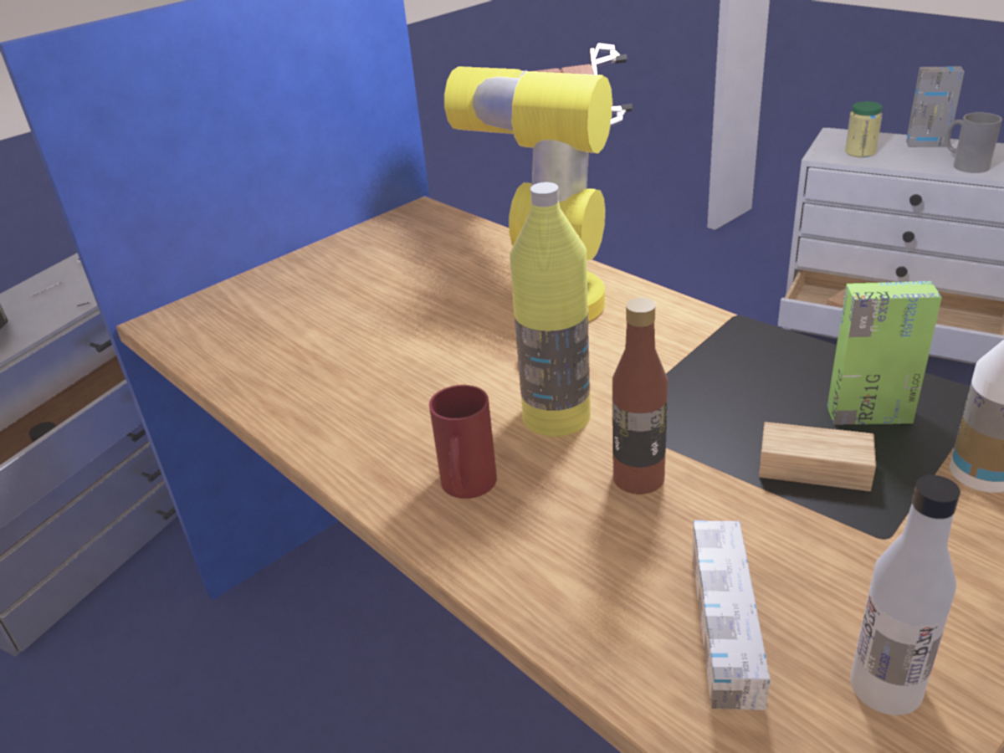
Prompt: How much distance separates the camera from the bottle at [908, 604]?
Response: 691 millimetres.

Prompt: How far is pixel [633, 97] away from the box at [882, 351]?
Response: 3433 millimetres.

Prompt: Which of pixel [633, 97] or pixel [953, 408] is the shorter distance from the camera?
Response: Pixel [953, 408].

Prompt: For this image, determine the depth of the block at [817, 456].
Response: 988 millimetres.

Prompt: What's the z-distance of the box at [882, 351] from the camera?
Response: 1027 millimetres.

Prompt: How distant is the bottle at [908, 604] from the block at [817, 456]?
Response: 312 millimetres.

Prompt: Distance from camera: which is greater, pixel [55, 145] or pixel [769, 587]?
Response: Pixel [55, 145].

